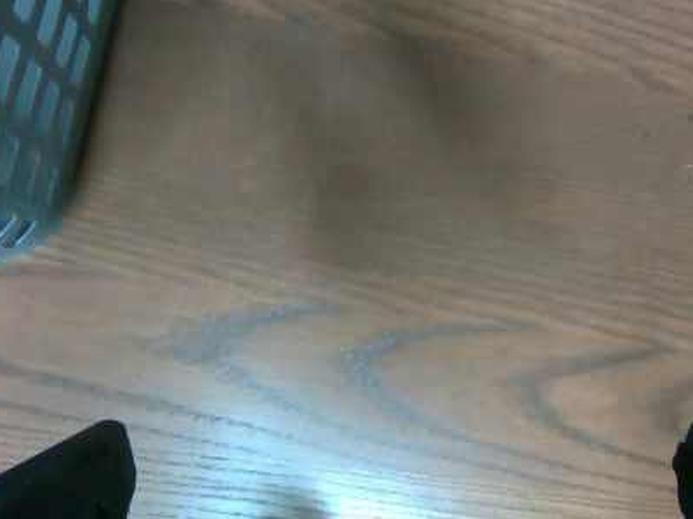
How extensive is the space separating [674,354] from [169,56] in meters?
0.384

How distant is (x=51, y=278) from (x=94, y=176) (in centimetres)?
6.7

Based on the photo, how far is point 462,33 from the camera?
37.9cm

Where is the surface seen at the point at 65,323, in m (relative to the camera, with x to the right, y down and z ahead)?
(-0.167, 0.038, 0.354)

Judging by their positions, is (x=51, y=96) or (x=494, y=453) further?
(x=494, y=453)

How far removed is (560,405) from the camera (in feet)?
1.146

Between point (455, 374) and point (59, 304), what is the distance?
0.244m

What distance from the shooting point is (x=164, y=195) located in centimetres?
36.3

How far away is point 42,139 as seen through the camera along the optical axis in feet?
0.974

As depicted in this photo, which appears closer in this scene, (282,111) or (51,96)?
(51,96)

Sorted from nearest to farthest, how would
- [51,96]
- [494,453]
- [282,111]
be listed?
[51,96]
[494,453]
[282,111]

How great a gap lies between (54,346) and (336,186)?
194mm

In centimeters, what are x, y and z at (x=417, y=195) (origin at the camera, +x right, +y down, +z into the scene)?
(4.7, -4.2, 36.5)

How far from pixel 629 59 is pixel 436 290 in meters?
0.215

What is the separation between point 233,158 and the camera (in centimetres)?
36.6

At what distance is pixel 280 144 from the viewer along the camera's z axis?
368mm

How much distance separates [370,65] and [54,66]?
0.184 metres

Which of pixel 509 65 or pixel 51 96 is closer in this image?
pixel 51 96

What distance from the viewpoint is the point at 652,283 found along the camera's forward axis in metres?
0.359

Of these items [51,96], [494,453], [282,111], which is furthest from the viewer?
[282,111]

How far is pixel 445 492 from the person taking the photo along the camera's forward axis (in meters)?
0.343

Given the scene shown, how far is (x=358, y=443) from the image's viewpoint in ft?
1.135

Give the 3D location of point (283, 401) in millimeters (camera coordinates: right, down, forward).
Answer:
(-37, 87, 349)
